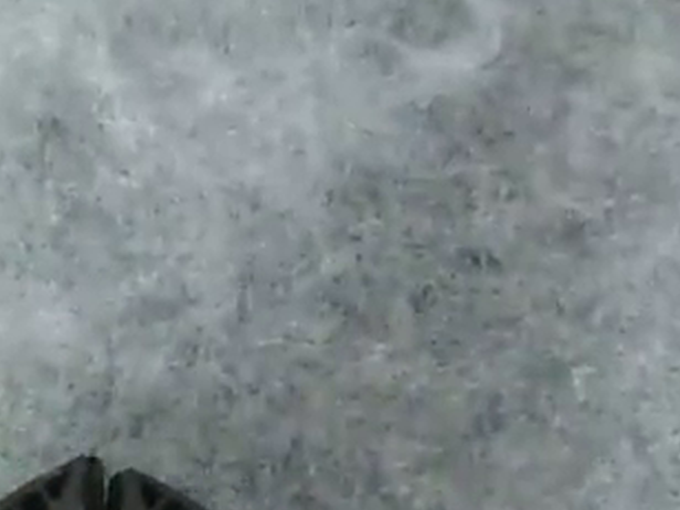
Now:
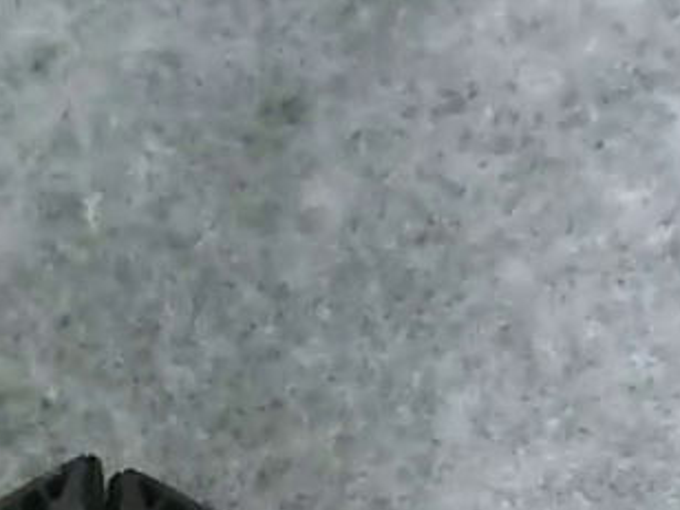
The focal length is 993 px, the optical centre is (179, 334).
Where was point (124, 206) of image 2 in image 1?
[604, 385]
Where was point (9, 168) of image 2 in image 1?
[515, 315]
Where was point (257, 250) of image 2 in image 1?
out of view
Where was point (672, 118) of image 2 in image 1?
out of view
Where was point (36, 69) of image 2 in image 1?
[565, 237]
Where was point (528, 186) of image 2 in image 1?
out of view
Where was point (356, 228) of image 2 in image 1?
out of view
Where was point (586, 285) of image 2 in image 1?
out of view
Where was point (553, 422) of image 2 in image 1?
out of view
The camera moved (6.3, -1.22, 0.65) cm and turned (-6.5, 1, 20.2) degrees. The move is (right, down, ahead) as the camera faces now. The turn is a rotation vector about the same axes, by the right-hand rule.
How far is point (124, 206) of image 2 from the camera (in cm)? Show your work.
Same point in image 1: (604, 385)
Lens distortion: small
Corrected for the turn = (604, 385) rotated by (6.5, -1, -20.2) degrees = (559, 127)
Disparity in x = 559 - 124 = 435 px
Pixels from centre = 559 - 179 = 380 px
Depth = (focal length * move right - pixels from centre * move ahead) / disparity = (993 * 6.3 - 380 * 0.65) / 435 = (6255.9 - 247) / 435 = 6008.9 / 435 = 13.8 cm
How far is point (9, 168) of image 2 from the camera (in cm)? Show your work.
Same point in image 1: (515, 315)
Lens distortion: small
Corrected for the turn = (515, 315) rotated by (6.5, -1, -20.2) degrees = (454, 91)
Disparity in x = 454 - 9 = 445 px
Pixels from centre = 454 - 179 = 275 px
Depth = (focal length * move right - pixels from centre * move ahead) / disparity = (993 * 6.3 - 275 * 0.65) / 445 = (6255.9 - 178.75) / 445 = 6077.15 / 445 = 13.7 cm
